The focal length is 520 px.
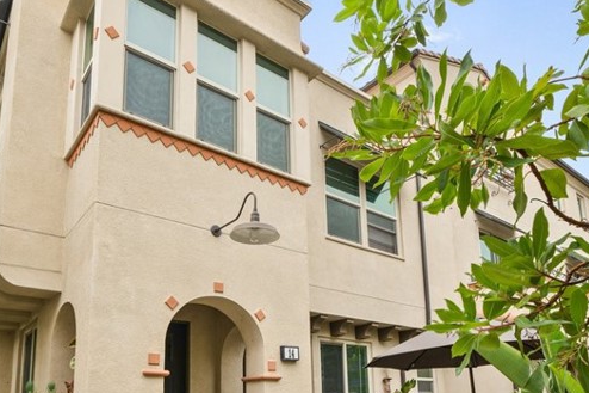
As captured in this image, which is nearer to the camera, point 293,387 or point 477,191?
point 477,191

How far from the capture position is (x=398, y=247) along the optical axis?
11.2 meters

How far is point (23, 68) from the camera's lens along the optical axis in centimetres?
747

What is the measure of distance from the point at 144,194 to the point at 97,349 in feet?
6.27

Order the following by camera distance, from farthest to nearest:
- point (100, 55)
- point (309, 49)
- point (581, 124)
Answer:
point (309, 49)
point (100, 55)
point (581, 124)

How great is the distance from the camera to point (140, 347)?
559 cm

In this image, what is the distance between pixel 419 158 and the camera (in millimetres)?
1916

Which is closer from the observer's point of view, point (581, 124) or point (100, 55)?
point (581, 124)

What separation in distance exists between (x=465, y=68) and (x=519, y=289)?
0.81m

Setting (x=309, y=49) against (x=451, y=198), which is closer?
(x=451, y=198)

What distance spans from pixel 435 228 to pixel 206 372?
658cm

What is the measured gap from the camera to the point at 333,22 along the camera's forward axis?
8.66ft

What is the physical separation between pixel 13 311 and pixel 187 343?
9.02ft

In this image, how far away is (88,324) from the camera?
531 cm

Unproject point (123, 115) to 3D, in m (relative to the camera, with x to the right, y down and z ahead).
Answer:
(-2.07, -0.95, 6.26)

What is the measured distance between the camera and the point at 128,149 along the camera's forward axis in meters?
6.23

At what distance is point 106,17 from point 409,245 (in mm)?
7505

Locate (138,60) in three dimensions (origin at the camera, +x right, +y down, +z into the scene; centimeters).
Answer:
(-205, -174, 687)

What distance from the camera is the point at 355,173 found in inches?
416

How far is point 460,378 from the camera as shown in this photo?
1086 centimetres

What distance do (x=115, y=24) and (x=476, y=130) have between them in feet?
19.5

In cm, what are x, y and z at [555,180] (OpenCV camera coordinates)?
(93, -4, 195)

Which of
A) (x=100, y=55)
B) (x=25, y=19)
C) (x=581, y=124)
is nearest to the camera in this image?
(x=581, y=124)
